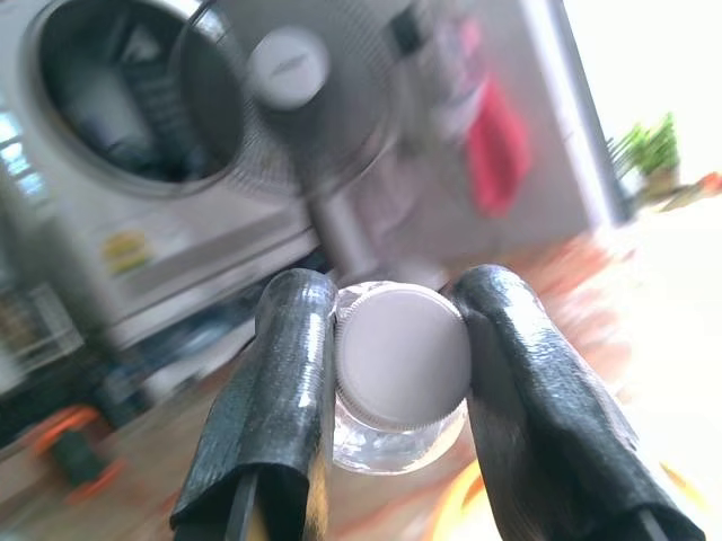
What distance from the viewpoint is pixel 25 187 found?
0.947m

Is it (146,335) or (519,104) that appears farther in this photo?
(146,335)

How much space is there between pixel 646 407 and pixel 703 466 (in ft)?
0.210

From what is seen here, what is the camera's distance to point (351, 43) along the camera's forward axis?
2.314 feet

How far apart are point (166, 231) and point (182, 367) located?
309mm

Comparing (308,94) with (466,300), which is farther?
(308,94)

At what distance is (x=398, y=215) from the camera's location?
114.4 centimetres

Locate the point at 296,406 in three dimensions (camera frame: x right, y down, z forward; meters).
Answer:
(-0.009, 0.018, 0.060)

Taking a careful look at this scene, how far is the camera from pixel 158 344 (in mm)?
1013

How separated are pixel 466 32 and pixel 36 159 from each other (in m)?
0.890

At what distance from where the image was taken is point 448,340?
0.087m

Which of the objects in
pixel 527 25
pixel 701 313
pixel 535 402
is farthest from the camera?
pixel 527 25

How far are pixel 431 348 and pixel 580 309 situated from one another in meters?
0.476

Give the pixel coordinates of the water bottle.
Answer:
(402, 360)

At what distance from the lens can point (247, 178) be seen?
774mm

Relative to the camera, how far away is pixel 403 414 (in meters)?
0.083

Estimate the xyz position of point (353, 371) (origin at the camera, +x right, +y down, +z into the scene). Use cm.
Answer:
(-0.2, 1.9, 8.4)

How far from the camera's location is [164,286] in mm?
1029
